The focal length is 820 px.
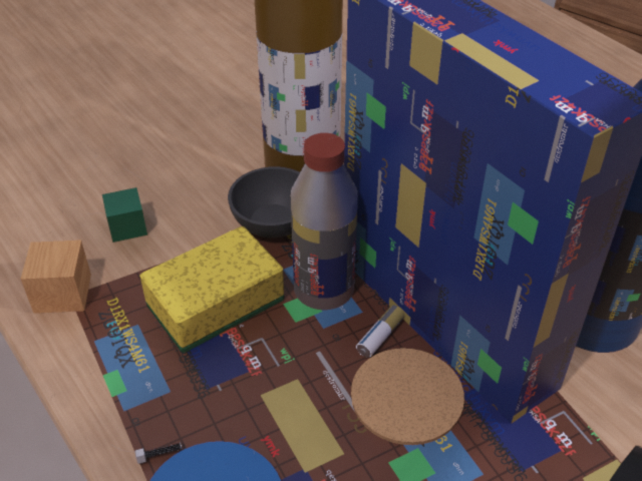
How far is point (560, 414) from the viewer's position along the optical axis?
617 mm

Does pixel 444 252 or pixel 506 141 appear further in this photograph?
pixel 444 252

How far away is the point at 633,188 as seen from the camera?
1.786 ft

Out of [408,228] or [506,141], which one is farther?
[408,228]

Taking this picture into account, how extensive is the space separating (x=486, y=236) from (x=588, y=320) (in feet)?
0.508

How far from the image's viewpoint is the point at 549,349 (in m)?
0.567

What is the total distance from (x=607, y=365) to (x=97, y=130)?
0.554 meters

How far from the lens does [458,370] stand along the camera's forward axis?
64.1cm

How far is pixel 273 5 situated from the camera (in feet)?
2.215

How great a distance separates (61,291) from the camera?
0.672 metres

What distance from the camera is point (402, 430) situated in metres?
0.603

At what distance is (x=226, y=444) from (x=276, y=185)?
27.2 cm

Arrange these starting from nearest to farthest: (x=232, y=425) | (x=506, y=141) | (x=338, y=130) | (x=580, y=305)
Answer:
(x=506, y=141) → (x=580, y=305) → (x=232, y=425) → (x=338, y=130)

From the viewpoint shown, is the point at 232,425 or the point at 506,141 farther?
the point at 232,425

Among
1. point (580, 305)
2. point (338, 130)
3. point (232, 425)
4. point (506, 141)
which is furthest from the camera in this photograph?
point (338, 130)

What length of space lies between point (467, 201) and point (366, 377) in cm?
17.5

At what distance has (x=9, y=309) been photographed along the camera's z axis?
2.271ft

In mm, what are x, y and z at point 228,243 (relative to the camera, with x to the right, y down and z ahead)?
(-78, 2, 691)

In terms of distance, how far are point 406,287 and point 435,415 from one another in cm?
10.4

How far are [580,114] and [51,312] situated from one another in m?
0.459

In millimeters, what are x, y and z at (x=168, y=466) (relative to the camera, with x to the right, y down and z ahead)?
(-108, 160, 582)

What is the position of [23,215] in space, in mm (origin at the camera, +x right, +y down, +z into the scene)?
(-280, -23, 774)

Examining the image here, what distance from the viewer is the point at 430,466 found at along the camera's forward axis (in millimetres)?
586
